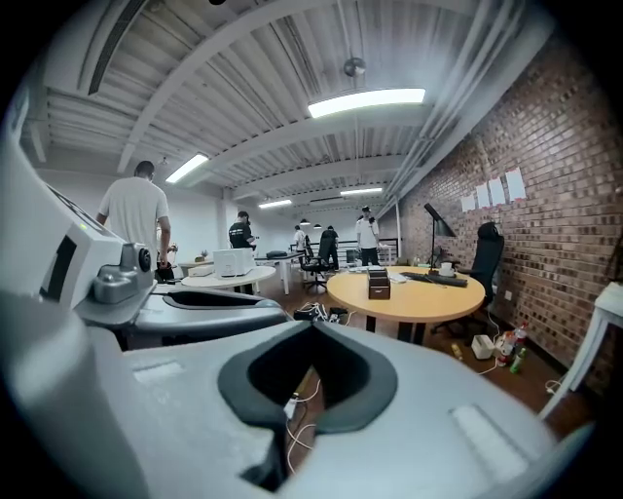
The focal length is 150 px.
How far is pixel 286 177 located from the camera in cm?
382.1

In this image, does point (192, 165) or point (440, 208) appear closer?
point (192, 165)

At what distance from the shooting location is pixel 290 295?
288.1cm

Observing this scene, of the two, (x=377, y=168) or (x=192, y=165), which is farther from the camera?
(x=377, y=168)

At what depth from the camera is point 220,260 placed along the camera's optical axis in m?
1.277

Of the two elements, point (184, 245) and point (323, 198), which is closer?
point (184, 245)

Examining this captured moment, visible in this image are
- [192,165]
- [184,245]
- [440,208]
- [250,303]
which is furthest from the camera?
[184,245]

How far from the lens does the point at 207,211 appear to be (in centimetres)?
378.8

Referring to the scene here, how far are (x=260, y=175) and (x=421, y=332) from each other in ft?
15.500

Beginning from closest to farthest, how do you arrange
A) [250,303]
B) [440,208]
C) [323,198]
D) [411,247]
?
[250,303] < [440,208] < [411,247] < [323,198]

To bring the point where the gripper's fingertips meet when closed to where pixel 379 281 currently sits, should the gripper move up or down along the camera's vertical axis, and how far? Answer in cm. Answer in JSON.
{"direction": "down", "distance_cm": 10.8}

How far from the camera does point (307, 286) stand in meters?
3.470

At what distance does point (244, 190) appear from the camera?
426.0cm

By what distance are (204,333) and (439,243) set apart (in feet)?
11.888

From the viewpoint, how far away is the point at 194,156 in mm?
1641

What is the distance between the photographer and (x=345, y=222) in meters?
5.280

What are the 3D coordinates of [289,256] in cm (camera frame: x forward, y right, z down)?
(312.5, -50.5, 17.4)

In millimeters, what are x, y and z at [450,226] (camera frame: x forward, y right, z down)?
(2098, 2495, -403)

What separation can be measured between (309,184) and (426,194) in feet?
11.533

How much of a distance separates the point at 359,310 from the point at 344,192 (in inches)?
162.34

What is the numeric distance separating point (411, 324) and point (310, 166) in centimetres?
397.5

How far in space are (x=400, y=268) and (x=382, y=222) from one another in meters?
4.696

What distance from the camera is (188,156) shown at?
2279mm

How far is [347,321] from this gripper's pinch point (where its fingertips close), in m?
1.995

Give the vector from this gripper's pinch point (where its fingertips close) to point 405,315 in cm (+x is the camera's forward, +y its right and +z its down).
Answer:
(36.0, 34.8, 19.3)

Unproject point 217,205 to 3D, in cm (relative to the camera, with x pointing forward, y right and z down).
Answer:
(411.4, -304.2, -138.6)

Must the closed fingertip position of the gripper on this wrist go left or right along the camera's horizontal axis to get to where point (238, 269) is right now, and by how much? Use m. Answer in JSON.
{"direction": "left", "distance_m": 0.717}
